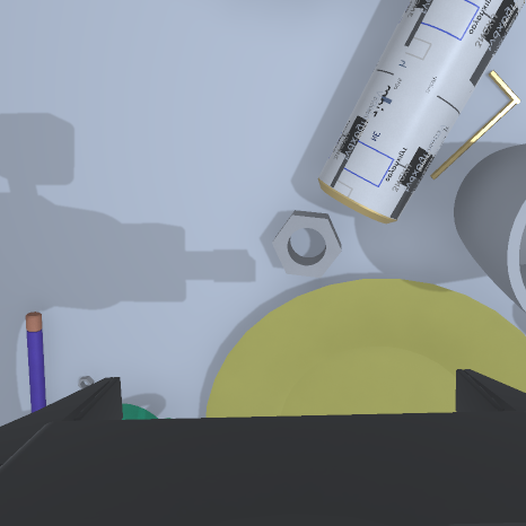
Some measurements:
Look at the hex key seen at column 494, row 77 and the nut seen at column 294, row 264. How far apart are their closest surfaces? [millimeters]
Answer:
about 68 millimeters
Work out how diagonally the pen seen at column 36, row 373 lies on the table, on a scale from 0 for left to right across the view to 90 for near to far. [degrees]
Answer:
about 85°
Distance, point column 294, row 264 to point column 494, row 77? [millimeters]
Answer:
about 163 millimeters
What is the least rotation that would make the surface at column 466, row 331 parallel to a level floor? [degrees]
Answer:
about 13°
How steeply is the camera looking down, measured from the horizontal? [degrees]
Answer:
about 72°
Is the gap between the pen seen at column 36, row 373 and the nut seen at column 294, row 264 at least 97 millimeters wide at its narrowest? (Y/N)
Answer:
Y
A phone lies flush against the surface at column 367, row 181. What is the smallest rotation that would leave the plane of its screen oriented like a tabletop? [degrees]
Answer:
about 6°
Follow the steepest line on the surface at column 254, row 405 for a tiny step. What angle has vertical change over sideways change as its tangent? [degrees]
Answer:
about 14°
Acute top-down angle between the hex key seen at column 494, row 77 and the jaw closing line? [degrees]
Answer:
about 45°
